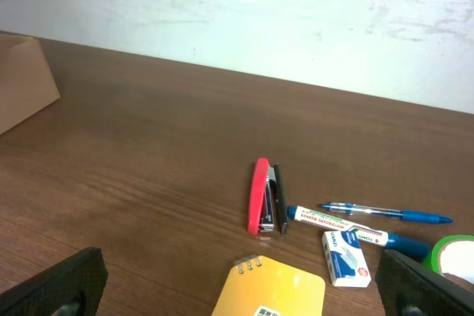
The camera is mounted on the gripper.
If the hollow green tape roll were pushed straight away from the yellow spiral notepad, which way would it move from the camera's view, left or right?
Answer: right
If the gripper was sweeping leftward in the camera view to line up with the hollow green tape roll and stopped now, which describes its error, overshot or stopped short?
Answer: overshot
